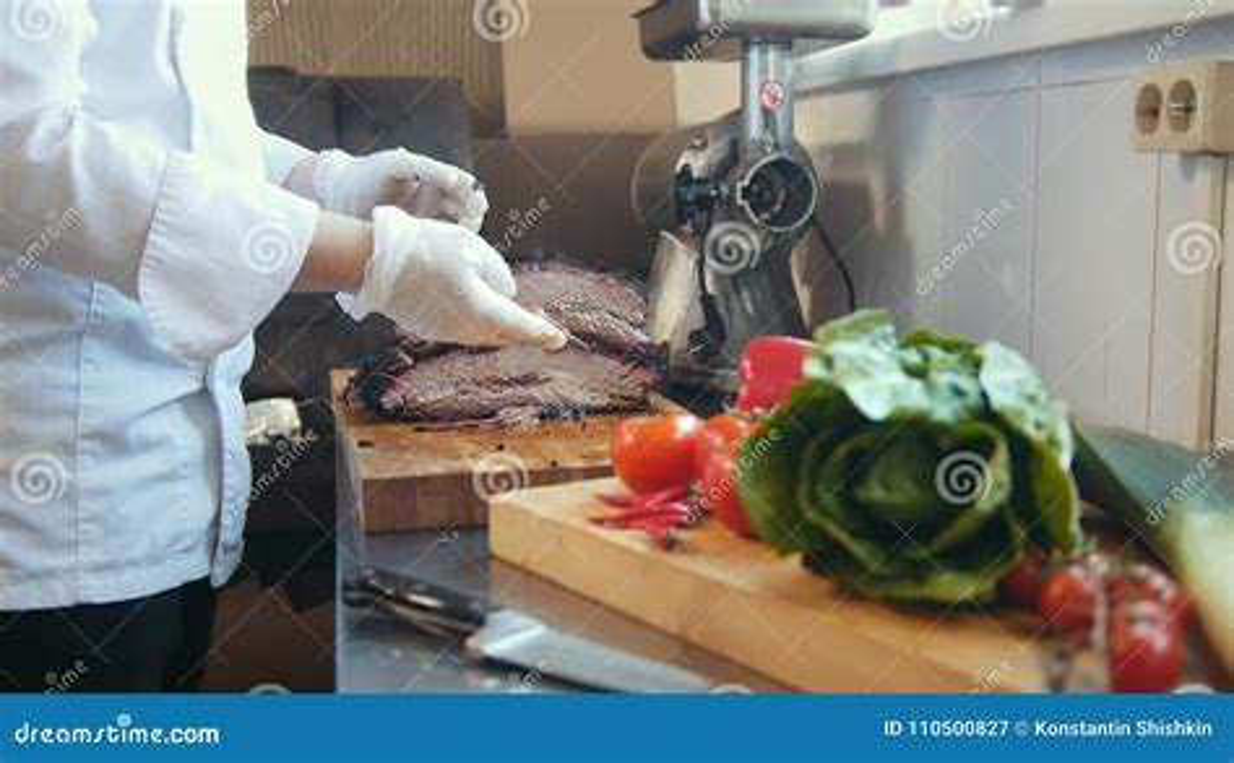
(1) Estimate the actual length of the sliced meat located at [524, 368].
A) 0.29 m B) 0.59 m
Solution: A
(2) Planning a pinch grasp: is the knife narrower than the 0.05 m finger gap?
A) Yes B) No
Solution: A
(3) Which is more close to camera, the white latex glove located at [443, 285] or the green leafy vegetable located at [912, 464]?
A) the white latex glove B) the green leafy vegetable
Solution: B
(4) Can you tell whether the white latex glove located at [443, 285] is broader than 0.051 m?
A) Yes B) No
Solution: A
